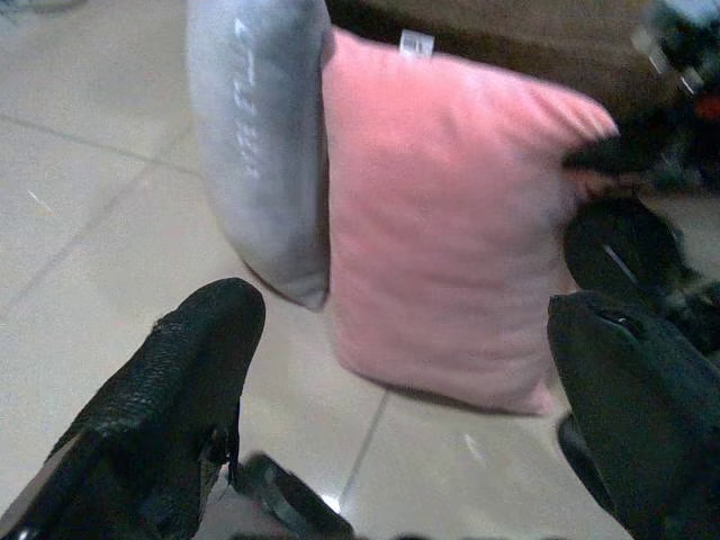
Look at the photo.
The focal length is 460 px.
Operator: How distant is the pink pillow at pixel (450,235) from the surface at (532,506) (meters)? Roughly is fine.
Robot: 0.34
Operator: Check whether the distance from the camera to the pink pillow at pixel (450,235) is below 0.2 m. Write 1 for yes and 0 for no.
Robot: 0
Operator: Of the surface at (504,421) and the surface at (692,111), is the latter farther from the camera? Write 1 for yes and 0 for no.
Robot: 0
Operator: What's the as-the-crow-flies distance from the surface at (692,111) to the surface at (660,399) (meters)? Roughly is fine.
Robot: 0.25
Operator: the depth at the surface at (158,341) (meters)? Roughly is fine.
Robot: 0.07
